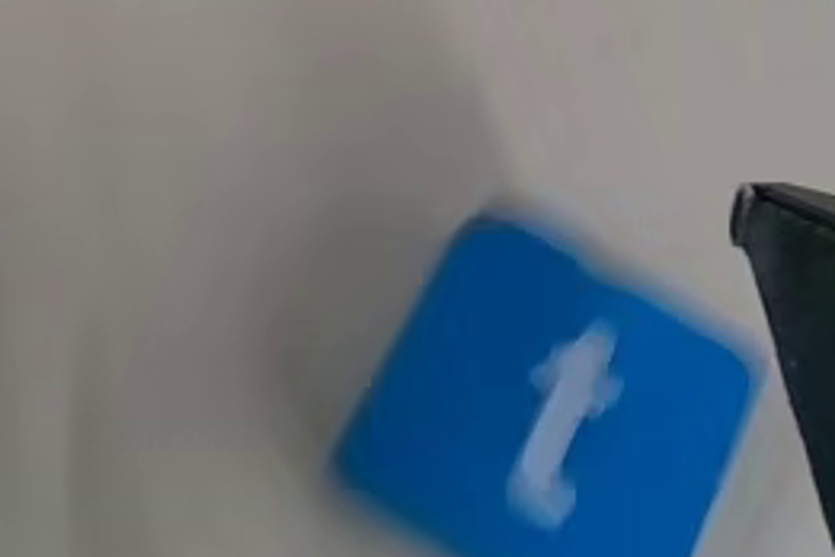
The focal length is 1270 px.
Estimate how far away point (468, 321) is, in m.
0.119
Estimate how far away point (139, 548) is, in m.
0.120
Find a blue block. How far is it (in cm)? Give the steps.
Position in the image: (548, 420)
Edges: (401, 340), (701, 517)
Size in pixels = √((701 − 401)² + (517 − 340)²) = 348 px
Actual size ≈ 3.2 cm
Depth = focal length × actual size / size in pixels = 1270 × 3.2 / 348 = 11.7 cm
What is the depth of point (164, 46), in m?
0.141
